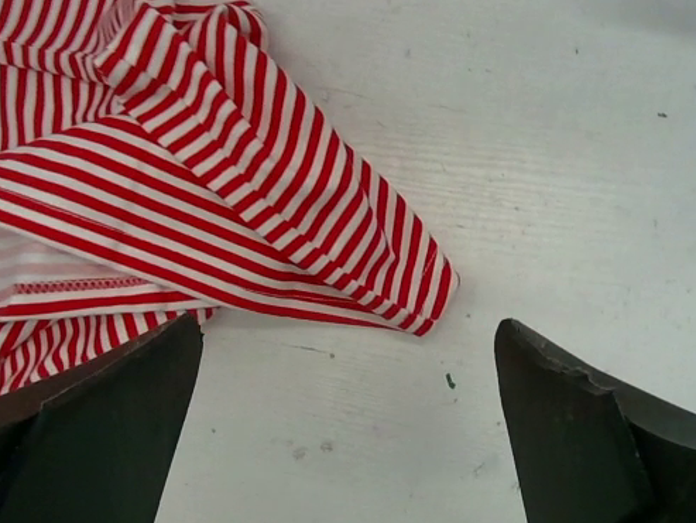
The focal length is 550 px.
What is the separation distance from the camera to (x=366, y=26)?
28.0 cm

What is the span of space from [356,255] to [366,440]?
0.101m

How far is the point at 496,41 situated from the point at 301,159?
116mm

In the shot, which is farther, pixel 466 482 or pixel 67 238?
pixel 466 482

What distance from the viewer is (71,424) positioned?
0.087m

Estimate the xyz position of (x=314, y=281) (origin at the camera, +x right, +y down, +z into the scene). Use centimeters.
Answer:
(-1.6, 1.0, 27.3)

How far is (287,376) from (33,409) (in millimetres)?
211

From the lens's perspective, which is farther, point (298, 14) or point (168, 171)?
point (298, 14)

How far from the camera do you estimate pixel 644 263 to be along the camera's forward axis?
263 mm

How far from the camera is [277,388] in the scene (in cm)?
29.2

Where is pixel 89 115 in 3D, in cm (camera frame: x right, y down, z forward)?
(-13.6, -7.7, 29.7)

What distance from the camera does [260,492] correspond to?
0.967 ft

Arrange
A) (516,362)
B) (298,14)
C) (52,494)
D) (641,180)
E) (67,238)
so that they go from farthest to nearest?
(298,14)
(641,180)
(67,238)
(516,362)
(52,494)

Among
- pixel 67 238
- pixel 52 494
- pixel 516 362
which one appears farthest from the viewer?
pixel 67 238

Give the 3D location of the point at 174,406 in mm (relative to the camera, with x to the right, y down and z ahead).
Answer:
(-42, 35, 133)

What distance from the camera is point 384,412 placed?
0.284 meters

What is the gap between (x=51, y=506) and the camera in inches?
3.24

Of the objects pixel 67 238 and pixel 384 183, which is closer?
pixel 67 238

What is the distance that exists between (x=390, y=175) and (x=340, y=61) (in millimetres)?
63

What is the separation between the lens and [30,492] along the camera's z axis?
7.7cm

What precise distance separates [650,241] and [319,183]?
16.2cm

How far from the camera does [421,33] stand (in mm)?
276
